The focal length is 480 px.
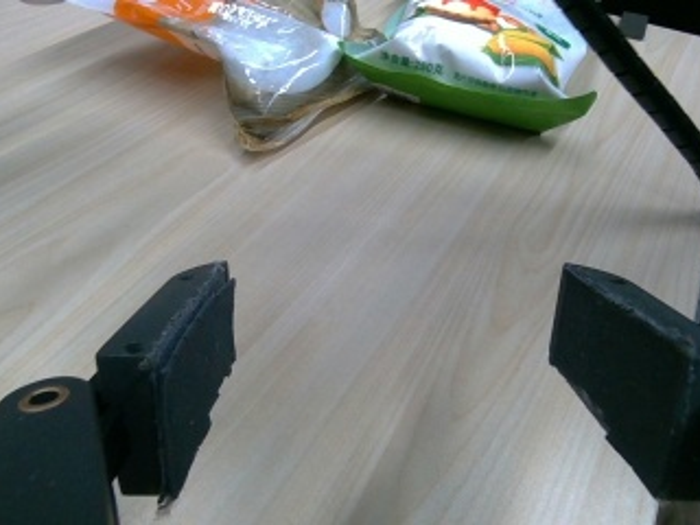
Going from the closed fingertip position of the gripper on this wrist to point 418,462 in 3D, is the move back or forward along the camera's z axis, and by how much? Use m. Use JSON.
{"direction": "forward", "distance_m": 0.046}

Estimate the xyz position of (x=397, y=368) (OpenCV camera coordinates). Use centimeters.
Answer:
(1.8, 4.1, 18.2)

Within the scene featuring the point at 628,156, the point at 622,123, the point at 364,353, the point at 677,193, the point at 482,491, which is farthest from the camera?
the point at 622,123

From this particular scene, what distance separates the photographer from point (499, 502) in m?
0.152

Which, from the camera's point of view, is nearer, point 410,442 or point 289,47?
point 410,442

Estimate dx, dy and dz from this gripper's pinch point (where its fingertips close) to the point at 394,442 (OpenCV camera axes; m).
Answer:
(0.005, 0.055, 0.051)

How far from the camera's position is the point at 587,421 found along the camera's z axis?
6.70 inches

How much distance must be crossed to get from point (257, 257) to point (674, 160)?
24.0 cm

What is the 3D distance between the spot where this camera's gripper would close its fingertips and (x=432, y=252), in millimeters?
112

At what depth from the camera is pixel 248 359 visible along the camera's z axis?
0.184 metres

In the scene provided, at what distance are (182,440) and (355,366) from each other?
11.2cm

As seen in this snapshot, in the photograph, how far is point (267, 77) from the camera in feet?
0.858

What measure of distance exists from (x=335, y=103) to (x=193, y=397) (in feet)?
0.826

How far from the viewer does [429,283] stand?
209mm

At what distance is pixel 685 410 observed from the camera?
69 mm

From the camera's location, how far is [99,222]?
0.229 m

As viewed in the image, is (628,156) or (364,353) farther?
(628,156)

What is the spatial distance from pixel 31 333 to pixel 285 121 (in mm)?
163

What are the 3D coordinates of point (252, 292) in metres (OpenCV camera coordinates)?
(-0.042, 0.013, 0.204)

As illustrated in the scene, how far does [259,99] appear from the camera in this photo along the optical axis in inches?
10.19

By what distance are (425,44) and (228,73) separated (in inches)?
4.30

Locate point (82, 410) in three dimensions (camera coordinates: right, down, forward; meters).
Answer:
(-0.036, 0.020, 0.063)

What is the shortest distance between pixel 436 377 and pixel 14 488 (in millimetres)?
148

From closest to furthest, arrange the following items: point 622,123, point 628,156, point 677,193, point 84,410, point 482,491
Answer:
point 84,410 → point 482,491 → point 677,193 → point 628,156 → point 622,123

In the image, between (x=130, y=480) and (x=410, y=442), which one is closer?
(x=130, y=480)

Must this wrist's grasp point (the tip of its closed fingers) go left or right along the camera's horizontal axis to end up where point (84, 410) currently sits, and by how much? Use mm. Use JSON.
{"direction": "left", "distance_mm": 45}

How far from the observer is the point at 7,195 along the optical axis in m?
0.240
